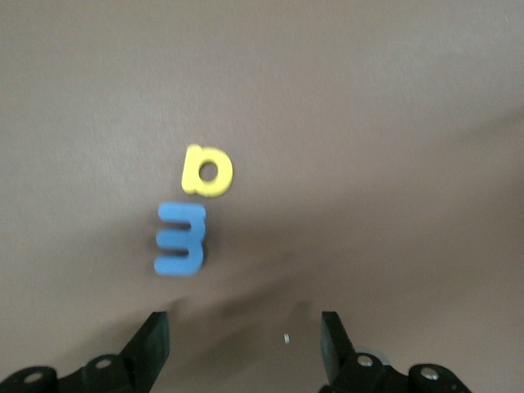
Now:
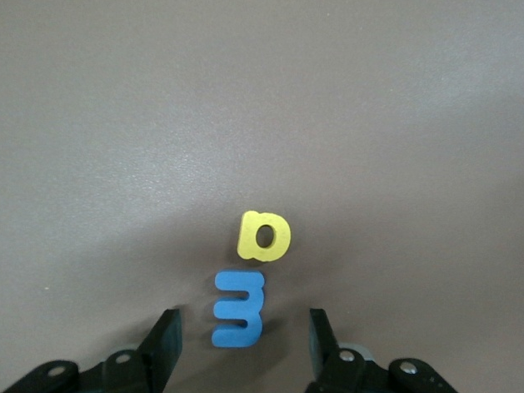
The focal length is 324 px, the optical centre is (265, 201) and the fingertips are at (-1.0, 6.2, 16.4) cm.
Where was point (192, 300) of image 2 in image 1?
[135, 230]
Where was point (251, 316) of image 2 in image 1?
[192, 246]
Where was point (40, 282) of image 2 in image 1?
out of view
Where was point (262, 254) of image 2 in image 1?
[204, 189]
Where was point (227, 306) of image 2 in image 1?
[170, 236]
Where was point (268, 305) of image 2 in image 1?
[210, 237]
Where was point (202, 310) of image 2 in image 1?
[145, 241]
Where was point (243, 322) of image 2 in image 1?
[185, 252]
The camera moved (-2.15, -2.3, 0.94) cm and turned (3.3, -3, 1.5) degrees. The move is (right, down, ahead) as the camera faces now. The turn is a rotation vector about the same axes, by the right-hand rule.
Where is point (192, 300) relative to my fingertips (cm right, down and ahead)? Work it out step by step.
Match in image 1: (135, 230)
Lens distortion: small
With the camera's turn undone = (135, 230) rotated by (-3.3, 3, -1.5) degrees = (155, 251)
Parallax in y = 251 - 300 = -49 px
Pixels from centre = 251 - 201 = 50 px
Depth = (focal length × move down - pixels from centre × move ahead) / parallax = (324 × (-2.3) - 50 × 0.94) / (-49) = (-745.2 - 47) / (-49) = -792.2 / (-49) = 16.2 cm
Right of the camera = (x - centre x) × depth / focal length = (192 - 265) × 16.2 / 324 = -3.6 cm
Down from the camera = (y - centre y) × depth / focal length = (300 - 201) × 16.2 / 324 = 5.0 cm
From the fingertips = (right, down, depth) - fingertips = (-3.6, 5.0, 16.2) - (-1.0, 6.2, 16.4) = (-2.6, -1.2, -0.2) cm
Between the fingers? maybe
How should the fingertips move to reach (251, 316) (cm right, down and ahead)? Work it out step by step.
Match in image 1: (192, 246)
Lens distortion: small
With the camera's turn undone = (192, 246) rotated by (-3.3, 3, -1.5) degrees = (210, 266)
Parallax in y = 266 - 316 = -50 px
Pixels from centre = 266 - 201 = 65 px
Depth = (focal length × move down - pixels from centre × move ahead) / parallax = (324 × (-2.3) - 65 × 0.94) / (-50) = (-745.2 - 61.1) / (-50) = -806.3 / (-50) = 16.1 cm
Right of the camera = (x - centre x) × depth / focal length = (251 - 265) × 16.1 / 324 = -0.7 cm
Down from the camera = (y - centre y) × depth / focal length = (316 - 201) × 16.1 / 324 = 5.7 cm
From the fingertips = (right, down, depth) - fingertips = (-0.7, 5.7, 16.1) - (-1.0, 6.2, 16.4) = (0.3, -0.5, -0.3) cm
Between the fingers? yes
